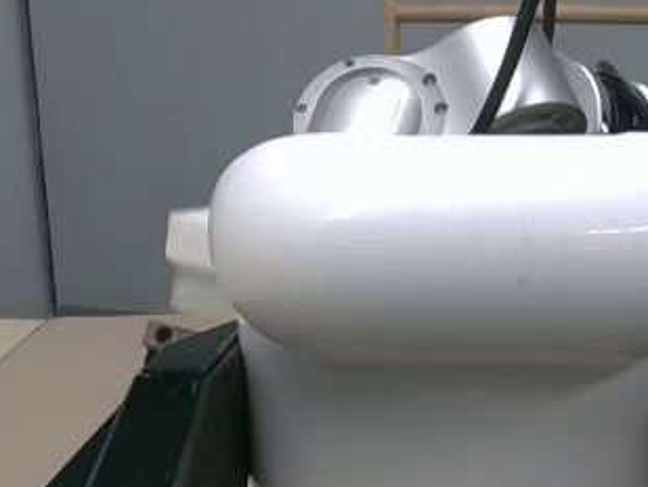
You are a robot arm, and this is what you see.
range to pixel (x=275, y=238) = 7.5 cm.
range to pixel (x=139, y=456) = 7.0 cm.
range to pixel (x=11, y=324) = 70.6 cm.
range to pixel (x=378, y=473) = 9.0 cm.
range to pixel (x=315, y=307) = 7.6 cm.
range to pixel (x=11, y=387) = 58.1 cm.
